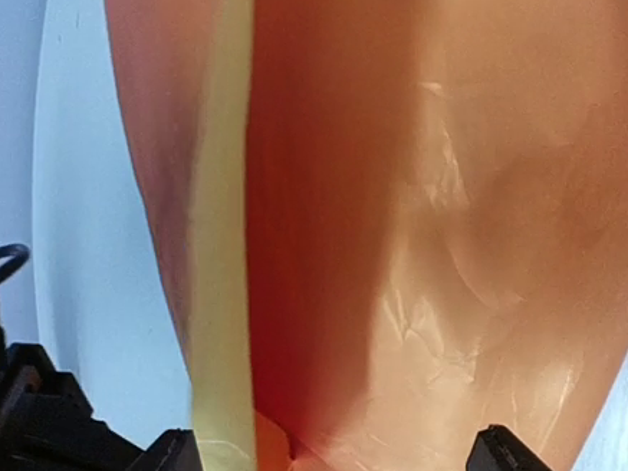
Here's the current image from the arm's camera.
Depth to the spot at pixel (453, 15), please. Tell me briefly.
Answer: That's 181mm.
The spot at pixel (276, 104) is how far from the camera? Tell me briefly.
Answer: 249mm, roughly.
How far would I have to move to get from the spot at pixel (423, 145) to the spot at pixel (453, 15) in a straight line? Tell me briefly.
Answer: Straight line: 56mm.
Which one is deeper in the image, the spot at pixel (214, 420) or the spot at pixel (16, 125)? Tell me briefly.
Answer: Probably the spot at pixel (16, 125).
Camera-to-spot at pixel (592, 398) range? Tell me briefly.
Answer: Around 157mm.
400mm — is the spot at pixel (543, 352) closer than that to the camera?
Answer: yes
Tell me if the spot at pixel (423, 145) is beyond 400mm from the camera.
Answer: no
